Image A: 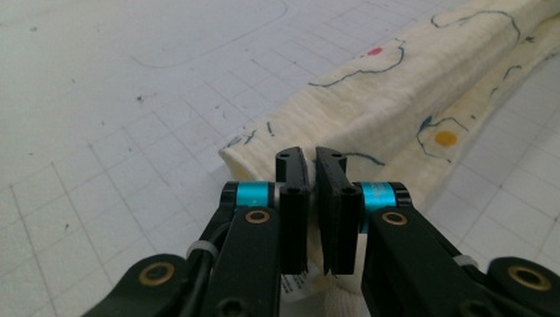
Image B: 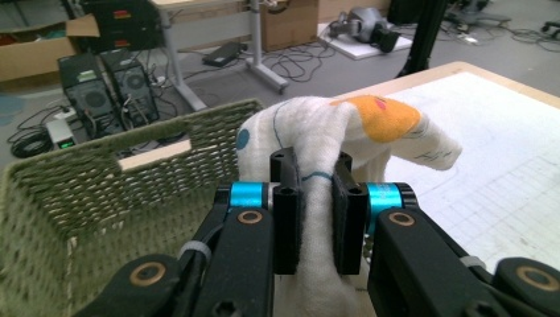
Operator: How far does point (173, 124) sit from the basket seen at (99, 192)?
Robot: 11.7 cm.
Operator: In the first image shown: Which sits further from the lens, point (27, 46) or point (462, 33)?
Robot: Point (27, 46).
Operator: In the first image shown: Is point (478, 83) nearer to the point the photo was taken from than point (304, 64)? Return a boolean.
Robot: True
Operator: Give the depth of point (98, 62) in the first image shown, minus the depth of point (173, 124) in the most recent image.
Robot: -10.4 cm.
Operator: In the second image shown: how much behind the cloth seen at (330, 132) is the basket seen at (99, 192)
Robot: 22.0 cm.
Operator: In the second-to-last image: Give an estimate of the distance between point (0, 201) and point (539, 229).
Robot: 25.0 cm.
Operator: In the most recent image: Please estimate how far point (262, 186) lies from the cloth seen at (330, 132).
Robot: 3.6 cm.
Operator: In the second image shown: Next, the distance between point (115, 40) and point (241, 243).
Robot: 277.2 cm.
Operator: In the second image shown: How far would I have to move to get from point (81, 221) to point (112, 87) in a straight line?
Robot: 135.2 cm.
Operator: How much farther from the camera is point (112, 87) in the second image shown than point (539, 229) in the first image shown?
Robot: 133.0 cm.
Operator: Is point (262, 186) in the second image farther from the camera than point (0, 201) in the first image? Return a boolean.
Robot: False
